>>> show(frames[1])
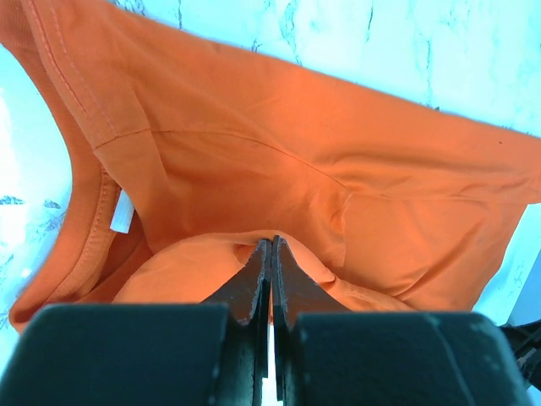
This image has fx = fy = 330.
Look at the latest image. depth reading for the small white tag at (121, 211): 19.6 cm.
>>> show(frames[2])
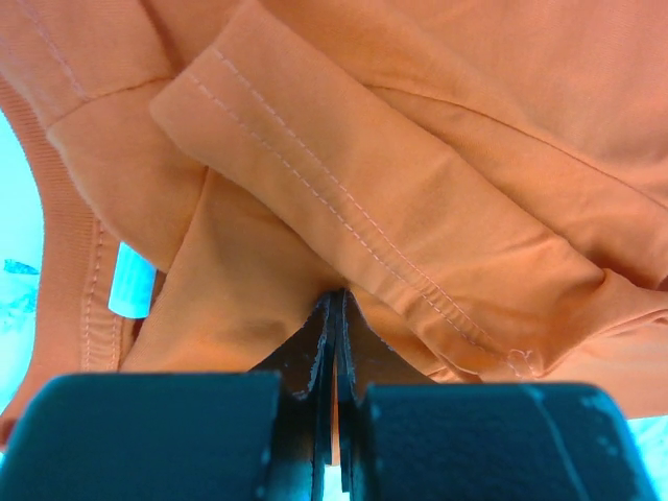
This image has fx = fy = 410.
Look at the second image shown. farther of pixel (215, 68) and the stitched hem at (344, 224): The stitched hem at (344, 224).
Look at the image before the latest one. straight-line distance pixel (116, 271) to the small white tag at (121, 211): 5.4 cm.
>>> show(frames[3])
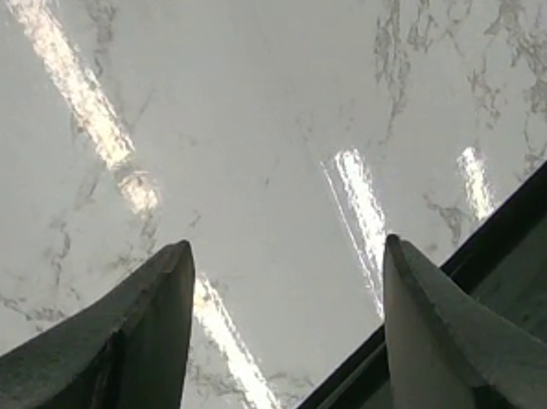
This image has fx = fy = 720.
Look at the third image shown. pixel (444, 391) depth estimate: 9.1 cm.
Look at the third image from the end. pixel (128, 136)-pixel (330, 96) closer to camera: Pixel (128, 136).
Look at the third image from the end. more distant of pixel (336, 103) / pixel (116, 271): Pixel (336, 103).
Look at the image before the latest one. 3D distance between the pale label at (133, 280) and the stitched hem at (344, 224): 6.7 cm.
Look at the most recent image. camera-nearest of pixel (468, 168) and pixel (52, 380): Pixel (52, 380).
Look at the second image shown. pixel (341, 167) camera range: 11.3 cm.
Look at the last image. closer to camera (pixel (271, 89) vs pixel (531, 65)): Pixel (271, 89).
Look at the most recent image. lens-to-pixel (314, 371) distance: 38.1 cm.
